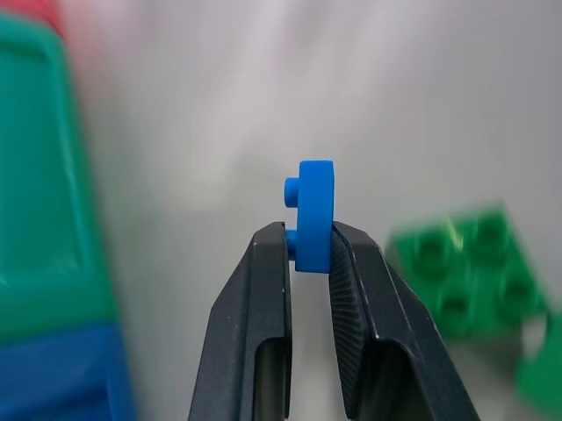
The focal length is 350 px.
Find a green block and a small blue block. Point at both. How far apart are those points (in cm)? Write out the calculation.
Green block: pixel (463, 263), depth ~ 9.5 cm
Small blue block: pixel (309, 193), depth ~ 9.1 cm
Difference in the image plane ~ 4.7 cm
Depth difference = 9.5 - 9.1 = 0.4 cm
Distance = sqrt(difference in the image plane**2 + depth difference**2) = sqrt(4.7**2 + 0.4**2) = 4.7 cm
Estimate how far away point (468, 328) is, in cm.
9.0
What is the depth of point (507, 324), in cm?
8.8
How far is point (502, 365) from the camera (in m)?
0.088
